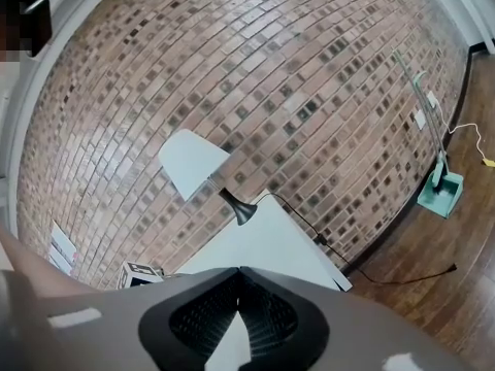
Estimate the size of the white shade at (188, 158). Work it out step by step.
Physical span ≈ 16.2 cm
Edge pixels: (170, 177), (206, 140)
Span in pixels = √((206 − 170)² + (177 − 140)²) = 52 px
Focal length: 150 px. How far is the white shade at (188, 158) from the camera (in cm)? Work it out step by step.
Depth = focal length × physical span / span in pixels = 150 × 16.2 / 52 = 46.7 cm
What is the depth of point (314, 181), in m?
0.628
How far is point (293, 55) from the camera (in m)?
0.510
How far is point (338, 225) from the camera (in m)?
0.670
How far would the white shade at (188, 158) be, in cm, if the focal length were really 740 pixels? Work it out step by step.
Depth = focal length × physical span / span in pixels = 740 × 16.2 / 52 = 230.5 cm
